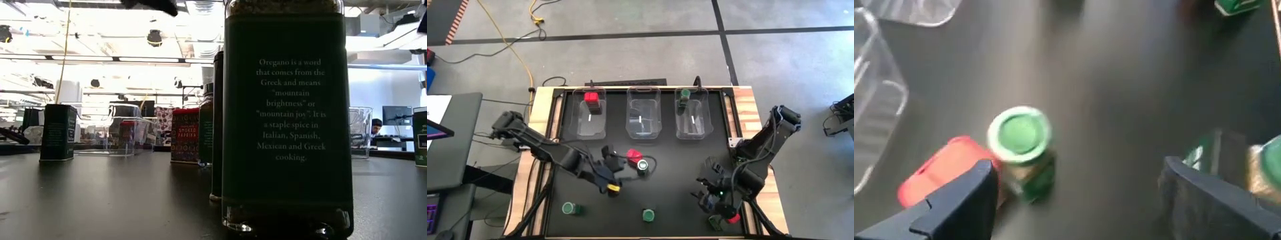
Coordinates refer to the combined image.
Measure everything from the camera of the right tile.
Is the green-lidded jar seen at (x=1021, y=135) beyond where the jaws end up after a 5.7 inches advance along their pointing direction?

No.

Which side of the fingers is the green-lidded jar seen at (x=1021, y=135) on, and how far over?

Probably 1.2 inches to the left.

